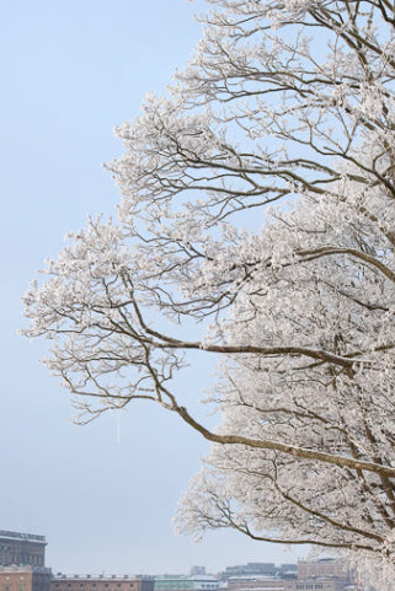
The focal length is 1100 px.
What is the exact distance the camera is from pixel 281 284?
13.2 m

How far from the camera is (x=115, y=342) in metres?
13.6

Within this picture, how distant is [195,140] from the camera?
13641 mm

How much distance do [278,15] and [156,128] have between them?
6.54 feet

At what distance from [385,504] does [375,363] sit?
12.7m

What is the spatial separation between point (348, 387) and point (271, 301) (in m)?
3.55

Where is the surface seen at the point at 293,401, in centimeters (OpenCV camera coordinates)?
(144, 158, 1643)

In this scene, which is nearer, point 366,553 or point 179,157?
point 179,157

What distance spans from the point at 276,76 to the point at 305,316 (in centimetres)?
307

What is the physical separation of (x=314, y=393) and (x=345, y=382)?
3465mm

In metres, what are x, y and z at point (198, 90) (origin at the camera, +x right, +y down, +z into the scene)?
(0.02, -2.62, 13.98)

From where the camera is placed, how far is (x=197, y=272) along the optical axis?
13.6m

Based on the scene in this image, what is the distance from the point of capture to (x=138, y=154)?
1367 centimetres

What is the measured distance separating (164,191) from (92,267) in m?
1.79

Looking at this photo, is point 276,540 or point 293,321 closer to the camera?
point 293,321

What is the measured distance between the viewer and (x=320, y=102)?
12.9m

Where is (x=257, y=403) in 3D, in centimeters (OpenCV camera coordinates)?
(129, 231, 2346)

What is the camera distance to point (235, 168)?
548 inches

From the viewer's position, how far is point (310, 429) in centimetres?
2011

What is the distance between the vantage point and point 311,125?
13220 millimetres
